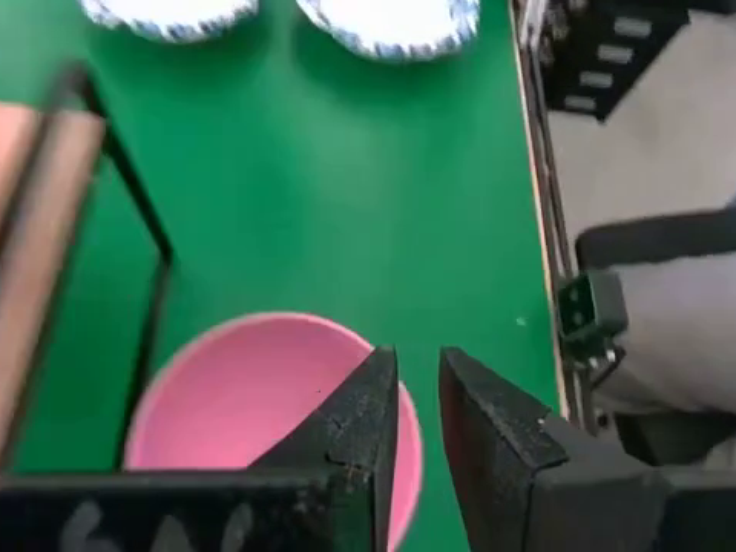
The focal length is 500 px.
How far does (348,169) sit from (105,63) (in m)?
0.231

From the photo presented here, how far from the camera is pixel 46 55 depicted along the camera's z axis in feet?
1.394

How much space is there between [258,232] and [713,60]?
7.970 ft

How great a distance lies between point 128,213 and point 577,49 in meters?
0.600

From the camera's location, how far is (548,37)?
65.3 centimetres

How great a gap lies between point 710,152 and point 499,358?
1.939 m

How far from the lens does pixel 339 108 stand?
1.471 feet

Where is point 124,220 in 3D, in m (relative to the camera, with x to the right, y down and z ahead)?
(-0.182, -0.042, 0.373)

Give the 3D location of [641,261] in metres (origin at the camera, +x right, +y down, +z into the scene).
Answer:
(0.426, -0.023, 0.765)

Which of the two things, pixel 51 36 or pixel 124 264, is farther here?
pixel 51 36

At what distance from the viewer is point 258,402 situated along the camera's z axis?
0.316 m

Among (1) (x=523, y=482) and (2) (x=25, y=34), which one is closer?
(1) (x=523, y=482)

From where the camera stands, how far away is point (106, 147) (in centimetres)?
25.3

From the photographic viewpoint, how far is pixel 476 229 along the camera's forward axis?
1.367 feet

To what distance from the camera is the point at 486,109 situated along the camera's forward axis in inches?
18.84

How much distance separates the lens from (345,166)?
424 millimetres

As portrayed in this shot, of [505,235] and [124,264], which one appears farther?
[505,235]

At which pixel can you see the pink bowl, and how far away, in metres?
(247, 402), 0.313 metres
